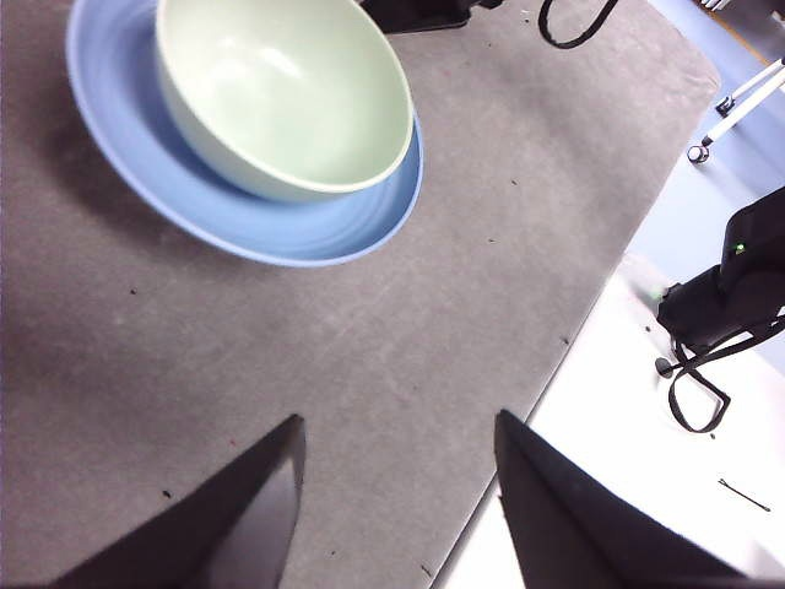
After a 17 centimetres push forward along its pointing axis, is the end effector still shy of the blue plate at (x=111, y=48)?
Yes
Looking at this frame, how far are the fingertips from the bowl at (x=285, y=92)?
Approximately 31.6 centimetres.
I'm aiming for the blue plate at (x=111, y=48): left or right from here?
The answer is left.
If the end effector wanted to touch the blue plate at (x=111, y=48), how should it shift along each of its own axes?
You'd move 16.6 centimetres left, 9.1 centimetres up and 24.2 centimetres forward.
